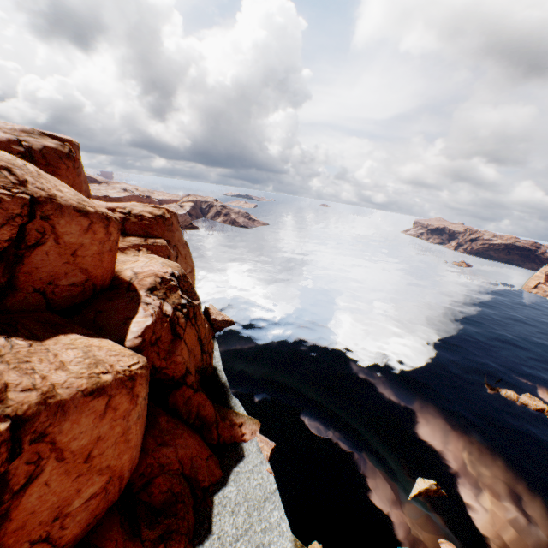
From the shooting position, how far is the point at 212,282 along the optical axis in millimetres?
70062

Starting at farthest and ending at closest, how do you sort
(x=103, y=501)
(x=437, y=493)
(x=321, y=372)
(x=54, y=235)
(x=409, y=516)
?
(x=321, y=372)
(x=437, y=493)
(x=409, y=516)
(x=54, y=235)
(x=103, y=501)

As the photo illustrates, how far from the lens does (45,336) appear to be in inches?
683

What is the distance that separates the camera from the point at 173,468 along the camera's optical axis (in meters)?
21.3

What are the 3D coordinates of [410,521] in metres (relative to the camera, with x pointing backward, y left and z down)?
(-24.97, -12.45, 22.51)

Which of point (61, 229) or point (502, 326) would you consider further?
point (502, 326)

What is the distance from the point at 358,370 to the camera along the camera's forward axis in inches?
1763

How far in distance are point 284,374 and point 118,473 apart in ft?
85.8

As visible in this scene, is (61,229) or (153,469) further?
(61,229)

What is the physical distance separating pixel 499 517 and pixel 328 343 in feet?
95.5

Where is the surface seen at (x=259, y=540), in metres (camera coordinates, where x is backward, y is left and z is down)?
(-21.34, 1.17, 20.78)

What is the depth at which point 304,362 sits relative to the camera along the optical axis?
147ft

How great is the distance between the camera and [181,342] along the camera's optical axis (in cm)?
2759

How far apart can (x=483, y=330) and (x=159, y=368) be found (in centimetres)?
7381

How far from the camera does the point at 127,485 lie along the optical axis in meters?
19.5

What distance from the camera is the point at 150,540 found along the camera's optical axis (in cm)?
1775

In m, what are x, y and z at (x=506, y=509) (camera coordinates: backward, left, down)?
(-27.17, -23.05, 23.39)

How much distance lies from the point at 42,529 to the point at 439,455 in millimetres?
36803

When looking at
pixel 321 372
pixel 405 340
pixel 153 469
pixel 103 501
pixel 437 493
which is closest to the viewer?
pixel 103 501

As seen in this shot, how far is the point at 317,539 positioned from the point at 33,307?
30.1m

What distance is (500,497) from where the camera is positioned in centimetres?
2831

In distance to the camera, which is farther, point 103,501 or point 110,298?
point 110,298

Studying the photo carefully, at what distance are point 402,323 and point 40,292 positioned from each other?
64777mm
